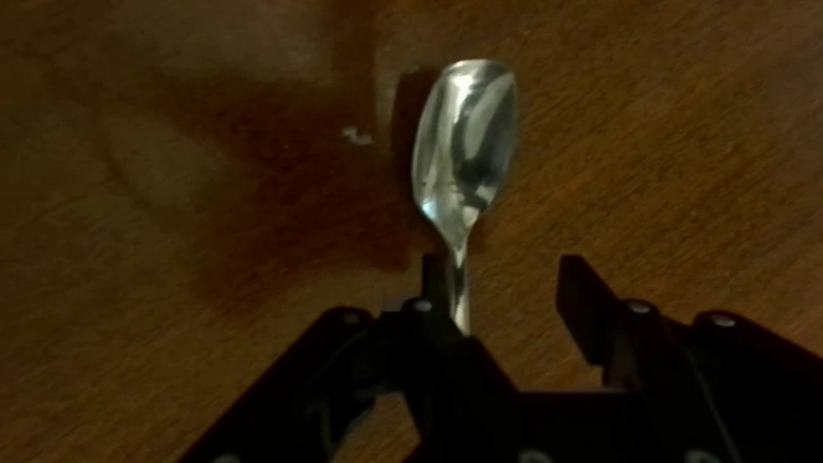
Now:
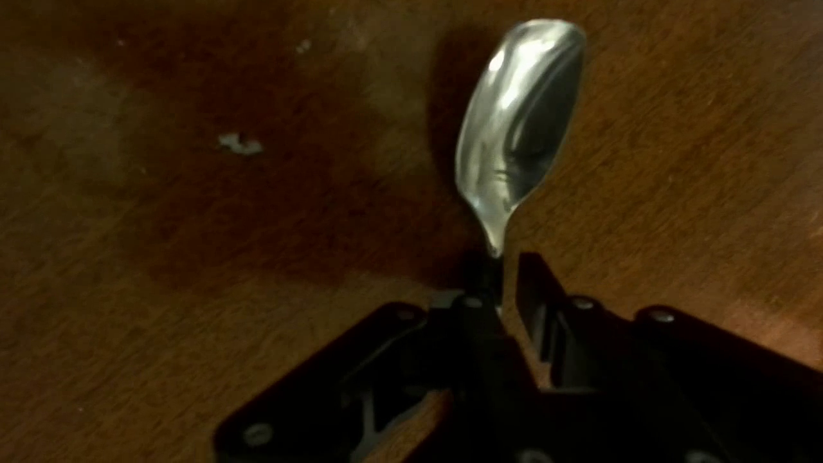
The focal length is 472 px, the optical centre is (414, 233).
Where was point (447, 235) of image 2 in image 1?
moved
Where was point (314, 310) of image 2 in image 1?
[386, 282]
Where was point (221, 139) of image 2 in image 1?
[339, 129]
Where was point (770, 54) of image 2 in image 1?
[781, 116]
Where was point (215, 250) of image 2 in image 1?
[320, 217]
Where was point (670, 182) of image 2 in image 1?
[693, 216]
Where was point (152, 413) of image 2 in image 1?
[246, 351]
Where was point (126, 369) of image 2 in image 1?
[235, 308]
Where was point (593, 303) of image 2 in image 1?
on the gripper
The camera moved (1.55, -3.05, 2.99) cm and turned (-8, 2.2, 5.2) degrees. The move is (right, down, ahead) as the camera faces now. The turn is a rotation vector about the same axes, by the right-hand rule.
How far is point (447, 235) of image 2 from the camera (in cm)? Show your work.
Same point in image 1: it moved, so can't triangulate
Estimated depth ≈ 16.4 cm
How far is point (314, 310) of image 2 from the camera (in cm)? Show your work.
Same point in image 1: (386, 282)
Lens distortion: small
Corrected for the turn = (386, 282) rotated by (8, -2.2, -5.2) degrees = (370, 219)
Disparity in y = 219 − 310 = -91 px
Pixels from centre = 219 − 233 = -14 px
Depth = (focal length × move down − pixels from centre × move ahead) / disparity = (472 × (-3.05) − (-14) × 2.99) / (-91) = (-1439.6 − (-41.86)) / (-91) = -1397.74 / (-91) = 15.4 cm
